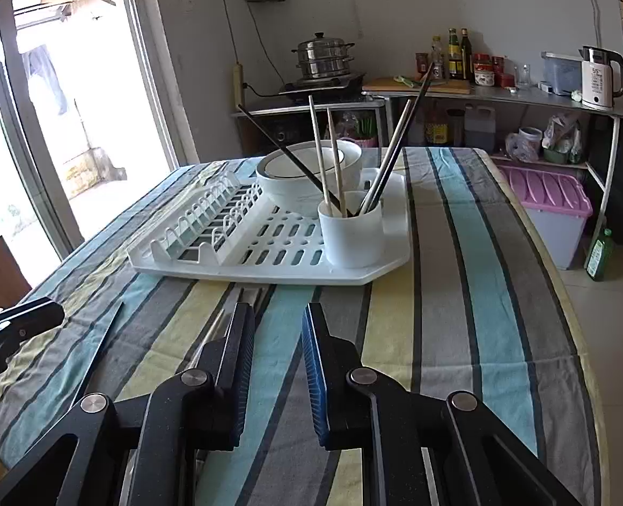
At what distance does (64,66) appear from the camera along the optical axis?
1.913 meters

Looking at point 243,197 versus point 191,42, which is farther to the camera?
point 191,42

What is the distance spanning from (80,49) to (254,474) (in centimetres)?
334.9

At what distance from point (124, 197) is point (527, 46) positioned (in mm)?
3270

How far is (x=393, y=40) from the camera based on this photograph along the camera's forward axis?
137.8 cm

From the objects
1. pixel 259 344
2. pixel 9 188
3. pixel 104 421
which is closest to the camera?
pixel 104 421

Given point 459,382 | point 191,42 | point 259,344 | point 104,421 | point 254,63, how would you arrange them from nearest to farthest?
point 104,421
point 459,382
point 259,344
point 191,42
point 254,63

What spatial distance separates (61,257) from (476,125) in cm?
184.1

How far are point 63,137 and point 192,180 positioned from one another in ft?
8.573

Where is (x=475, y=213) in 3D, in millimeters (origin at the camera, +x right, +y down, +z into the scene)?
(231, -51, 422)

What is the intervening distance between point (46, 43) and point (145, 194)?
2671mm

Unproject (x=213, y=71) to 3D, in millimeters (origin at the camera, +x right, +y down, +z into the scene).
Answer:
(-430, -820, 1288)

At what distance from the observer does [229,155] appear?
4.981 ft

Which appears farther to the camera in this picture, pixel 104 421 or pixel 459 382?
pixel 459 382

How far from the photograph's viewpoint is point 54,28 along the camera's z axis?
72.83 inches

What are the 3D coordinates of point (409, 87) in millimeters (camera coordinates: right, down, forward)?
(399, -631, 1135)

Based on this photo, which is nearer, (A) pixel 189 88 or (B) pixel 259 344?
(B) pixel 259 344

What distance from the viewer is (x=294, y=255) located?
0.396 metres

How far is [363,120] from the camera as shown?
4.306 feet

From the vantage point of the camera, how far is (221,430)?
67 mm

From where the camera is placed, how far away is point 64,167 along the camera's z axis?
2.828m

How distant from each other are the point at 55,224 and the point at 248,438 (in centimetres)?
111.9

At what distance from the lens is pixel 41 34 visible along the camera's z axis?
1724mm
